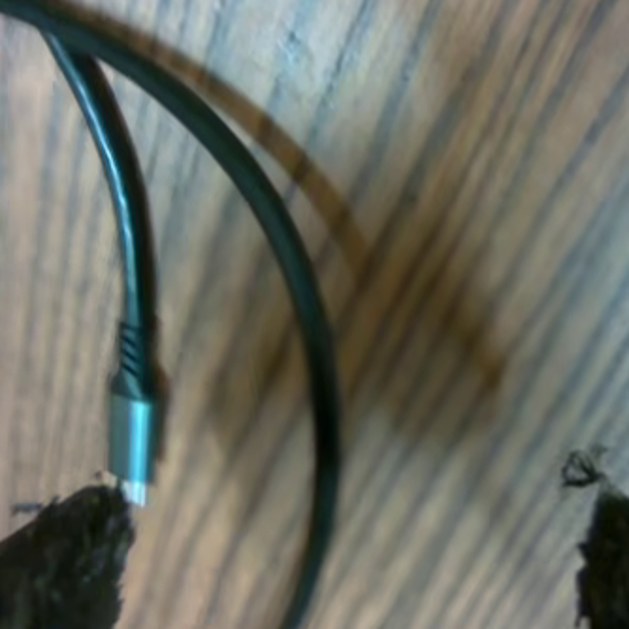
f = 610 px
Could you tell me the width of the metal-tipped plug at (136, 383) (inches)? I'd put it at 0.4 inches.
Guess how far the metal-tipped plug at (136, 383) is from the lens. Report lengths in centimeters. 12.7 centimeters or so.
